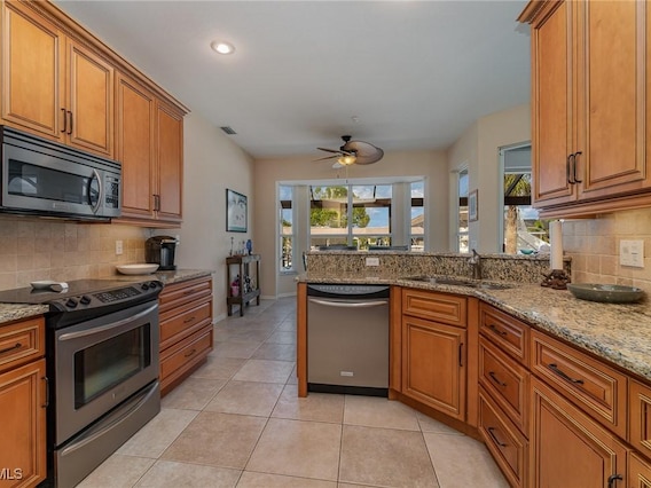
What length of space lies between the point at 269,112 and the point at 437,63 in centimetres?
193

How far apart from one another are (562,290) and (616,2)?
1.34 metres

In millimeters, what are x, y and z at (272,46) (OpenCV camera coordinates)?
(-425, -1558, 2443)

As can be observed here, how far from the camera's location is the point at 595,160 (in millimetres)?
1361

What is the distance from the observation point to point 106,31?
2.20 meters

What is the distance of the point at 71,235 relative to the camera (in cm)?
214

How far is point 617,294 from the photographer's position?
144 centimetres

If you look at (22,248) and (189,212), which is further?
(189,212)

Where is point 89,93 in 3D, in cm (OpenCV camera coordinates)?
(-151, -96, 192)

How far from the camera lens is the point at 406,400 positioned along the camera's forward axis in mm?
2295

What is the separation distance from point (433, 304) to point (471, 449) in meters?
0.83

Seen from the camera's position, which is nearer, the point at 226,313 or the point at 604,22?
the point at 604,22

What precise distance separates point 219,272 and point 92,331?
296cm

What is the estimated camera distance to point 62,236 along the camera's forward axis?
6.79ft

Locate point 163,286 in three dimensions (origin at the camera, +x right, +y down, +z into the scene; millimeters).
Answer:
(-1166, 309, 2181)

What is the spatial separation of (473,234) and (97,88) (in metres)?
4.29

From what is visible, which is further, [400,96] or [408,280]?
[400,96]

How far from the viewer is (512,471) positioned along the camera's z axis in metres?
1.47

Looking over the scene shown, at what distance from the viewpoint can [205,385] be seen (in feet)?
8.25

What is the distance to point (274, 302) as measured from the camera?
18.9 ft

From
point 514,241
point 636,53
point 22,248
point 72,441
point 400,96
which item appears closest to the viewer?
point 636,53

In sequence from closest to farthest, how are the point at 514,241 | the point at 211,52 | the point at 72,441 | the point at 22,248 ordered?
the point at 72,441
the point at 22,248
the point at 211,52
the point at 514,241

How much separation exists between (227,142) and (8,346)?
404cm
